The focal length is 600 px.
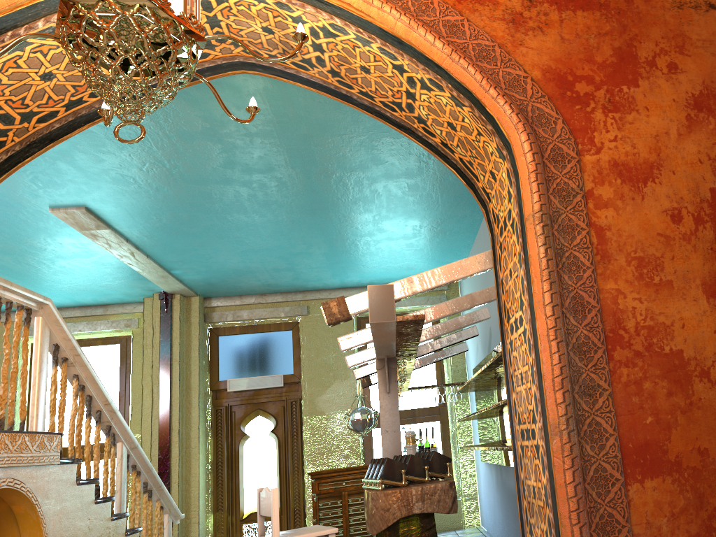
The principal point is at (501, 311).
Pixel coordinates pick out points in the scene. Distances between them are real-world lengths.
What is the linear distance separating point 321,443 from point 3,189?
232 inches

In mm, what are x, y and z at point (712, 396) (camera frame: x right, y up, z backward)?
(1179, -474, -3301)

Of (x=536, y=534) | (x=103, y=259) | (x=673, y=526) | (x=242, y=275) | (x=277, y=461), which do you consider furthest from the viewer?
(x=277, y=461)

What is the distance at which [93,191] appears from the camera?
610 cm

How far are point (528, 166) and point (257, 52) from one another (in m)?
2.30

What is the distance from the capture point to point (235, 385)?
10.3 m

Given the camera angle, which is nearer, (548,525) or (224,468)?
(548,525)

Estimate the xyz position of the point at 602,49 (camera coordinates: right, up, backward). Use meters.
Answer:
(0.59, 1.61, -3.67)

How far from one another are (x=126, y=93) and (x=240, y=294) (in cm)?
864

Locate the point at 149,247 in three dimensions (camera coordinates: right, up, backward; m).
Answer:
(-4.60, 0.84, -7.77)

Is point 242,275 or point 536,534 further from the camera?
point 242,275

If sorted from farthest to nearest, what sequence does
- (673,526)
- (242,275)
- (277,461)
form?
(277,461), (242,275), (673,526)

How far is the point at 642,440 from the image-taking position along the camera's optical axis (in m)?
3.18

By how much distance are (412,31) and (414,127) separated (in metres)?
0.99

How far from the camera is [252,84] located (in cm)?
469

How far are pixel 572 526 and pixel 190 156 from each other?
4993 mm

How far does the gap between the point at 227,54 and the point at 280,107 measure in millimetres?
832

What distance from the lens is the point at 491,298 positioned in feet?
19.2

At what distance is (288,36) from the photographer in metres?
3.95

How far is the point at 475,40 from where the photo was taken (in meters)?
3.52

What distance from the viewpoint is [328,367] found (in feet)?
34.6

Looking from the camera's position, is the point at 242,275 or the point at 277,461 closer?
the point at 242,275

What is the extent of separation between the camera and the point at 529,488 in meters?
3.71
